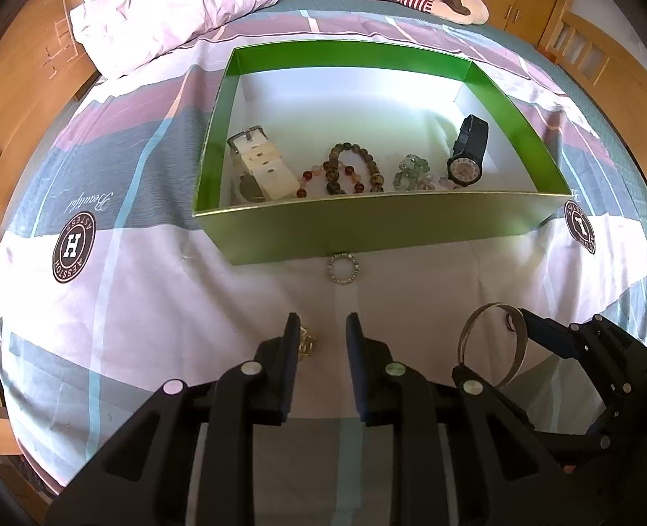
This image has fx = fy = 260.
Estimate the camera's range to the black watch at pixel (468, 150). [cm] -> 17.7 cm
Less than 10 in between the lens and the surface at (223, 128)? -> yes
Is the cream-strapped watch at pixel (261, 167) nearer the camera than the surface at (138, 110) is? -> yes
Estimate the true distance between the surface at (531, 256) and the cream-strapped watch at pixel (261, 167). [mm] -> 245 mm
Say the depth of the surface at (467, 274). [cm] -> 17.9 cm
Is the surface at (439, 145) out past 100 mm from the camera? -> yes
